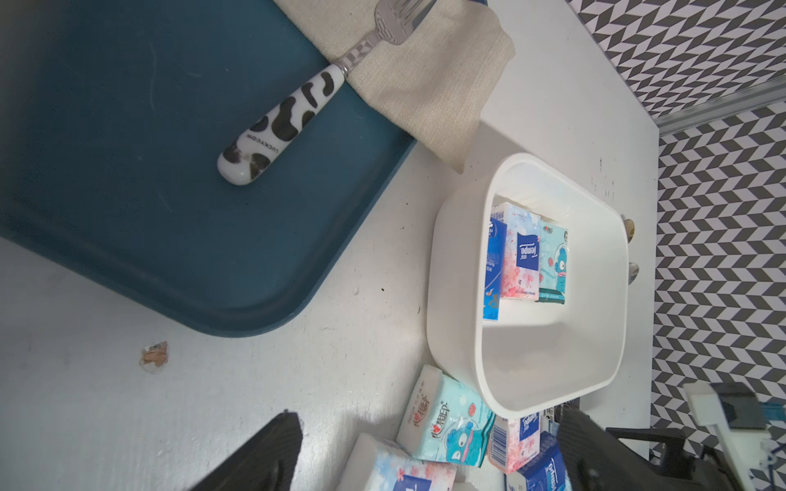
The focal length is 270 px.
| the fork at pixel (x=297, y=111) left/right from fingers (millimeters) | 58 to the left |
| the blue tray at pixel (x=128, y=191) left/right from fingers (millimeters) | 118 to the left |
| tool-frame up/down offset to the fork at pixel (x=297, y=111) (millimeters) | 88 up |
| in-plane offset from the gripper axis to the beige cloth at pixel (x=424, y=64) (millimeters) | 10 to the right / 115 up |
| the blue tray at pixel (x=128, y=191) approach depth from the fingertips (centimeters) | 5 |
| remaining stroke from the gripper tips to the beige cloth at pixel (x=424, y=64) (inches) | 7 |
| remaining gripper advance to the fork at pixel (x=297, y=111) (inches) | 4 |
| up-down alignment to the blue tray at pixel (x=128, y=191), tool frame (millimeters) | 60 up |
